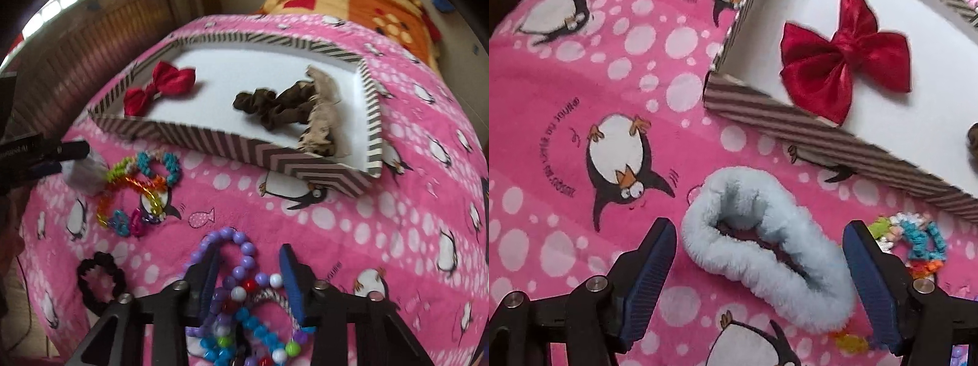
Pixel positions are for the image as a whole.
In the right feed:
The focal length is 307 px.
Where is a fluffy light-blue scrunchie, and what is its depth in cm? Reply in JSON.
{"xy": [770, 259], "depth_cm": 10.4}
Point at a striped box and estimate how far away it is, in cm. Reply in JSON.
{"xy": [812, 130], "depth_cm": 14.3}
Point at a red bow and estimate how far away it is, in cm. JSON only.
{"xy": [844, 55], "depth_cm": 17.3}
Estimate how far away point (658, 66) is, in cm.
16.0
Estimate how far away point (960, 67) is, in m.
0.246
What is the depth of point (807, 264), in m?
0.107
